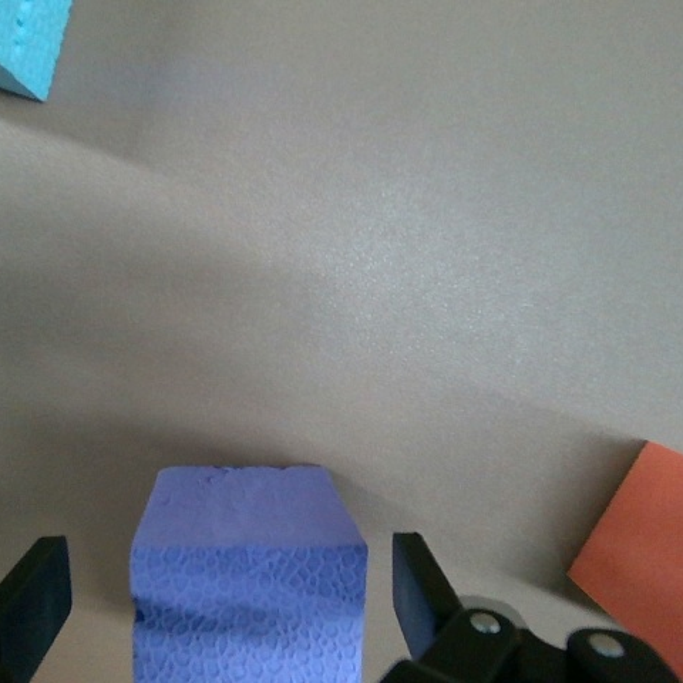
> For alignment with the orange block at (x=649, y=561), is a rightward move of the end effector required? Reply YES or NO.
YES.
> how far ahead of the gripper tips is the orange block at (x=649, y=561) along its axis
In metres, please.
0.013 metres ahead.
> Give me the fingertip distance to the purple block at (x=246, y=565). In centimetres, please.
approx 2.8 centimetres
